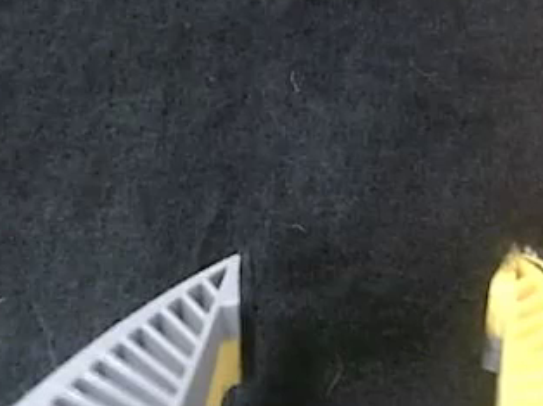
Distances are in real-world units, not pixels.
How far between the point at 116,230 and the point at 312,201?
1.40 inches

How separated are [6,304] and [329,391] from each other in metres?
0.060

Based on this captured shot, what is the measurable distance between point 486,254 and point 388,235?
1.8 centimetres

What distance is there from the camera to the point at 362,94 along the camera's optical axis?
14.3cm

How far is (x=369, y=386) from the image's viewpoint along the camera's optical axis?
0.464 feet

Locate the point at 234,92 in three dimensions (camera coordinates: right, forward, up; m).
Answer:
(-0.007, 0.144, 0.020)

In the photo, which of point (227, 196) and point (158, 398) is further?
point (227, 196)

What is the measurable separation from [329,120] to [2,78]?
61 millimetres

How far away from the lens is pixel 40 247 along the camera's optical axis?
0.144 meters

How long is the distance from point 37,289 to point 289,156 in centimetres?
5.1

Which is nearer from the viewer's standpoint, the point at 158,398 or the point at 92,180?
the point at 158,398

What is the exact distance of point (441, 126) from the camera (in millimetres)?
142

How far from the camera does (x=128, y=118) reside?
14.4 centimetres

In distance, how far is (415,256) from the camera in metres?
0.141

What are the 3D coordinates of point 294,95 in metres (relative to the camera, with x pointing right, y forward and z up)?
(0.004, 0.143, 0.020)

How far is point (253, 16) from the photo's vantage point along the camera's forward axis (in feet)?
0.473

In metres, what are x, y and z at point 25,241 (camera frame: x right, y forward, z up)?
(-0.044, 0.144, -0.007)

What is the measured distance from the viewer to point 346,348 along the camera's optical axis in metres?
0.142

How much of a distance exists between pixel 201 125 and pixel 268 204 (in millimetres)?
19

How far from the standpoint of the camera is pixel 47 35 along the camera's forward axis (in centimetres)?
14.5

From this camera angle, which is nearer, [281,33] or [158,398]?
[158,398]
